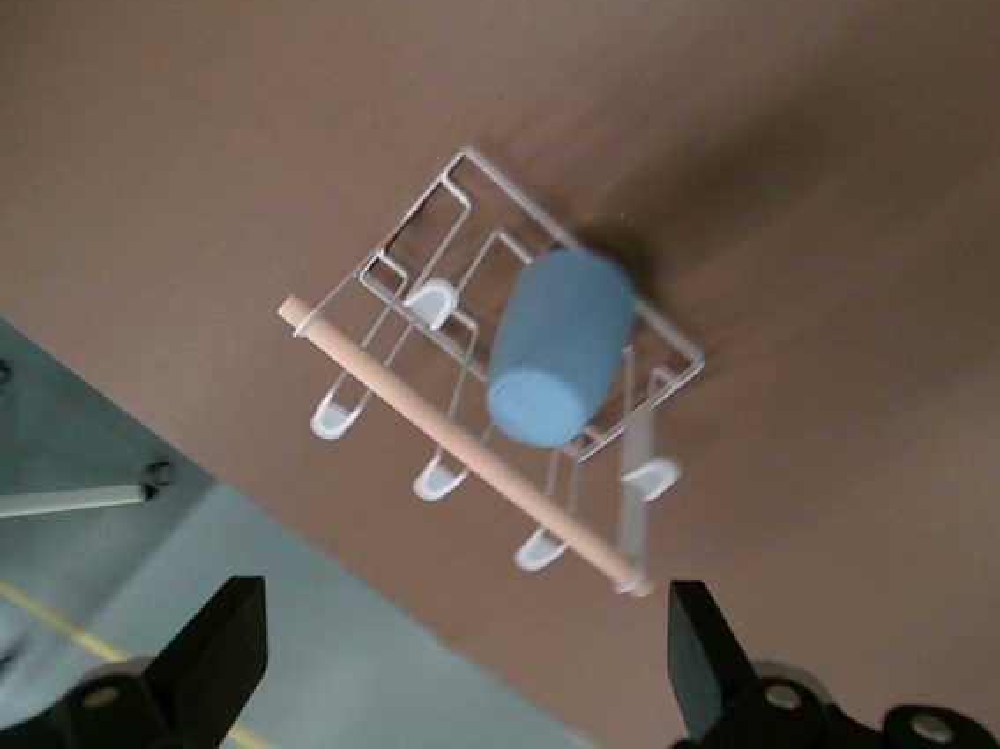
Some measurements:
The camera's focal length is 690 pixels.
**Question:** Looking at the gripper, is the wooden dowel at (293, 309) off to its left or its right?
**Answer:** left

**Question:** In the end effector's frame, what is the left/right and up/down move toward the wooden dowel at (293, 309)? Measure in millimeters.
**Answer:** 96 to the left, 59 up

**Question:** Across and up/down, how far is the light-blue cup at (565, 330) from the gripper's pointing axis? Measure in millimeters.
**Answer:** 38 to the right, 46 up

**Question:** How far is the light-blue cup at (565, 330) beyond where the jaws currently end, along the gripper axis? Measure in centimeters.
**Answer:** 20.7

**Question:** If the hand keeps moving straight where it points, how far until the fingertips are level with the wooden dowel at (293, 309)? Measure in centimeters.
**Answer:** 17.0

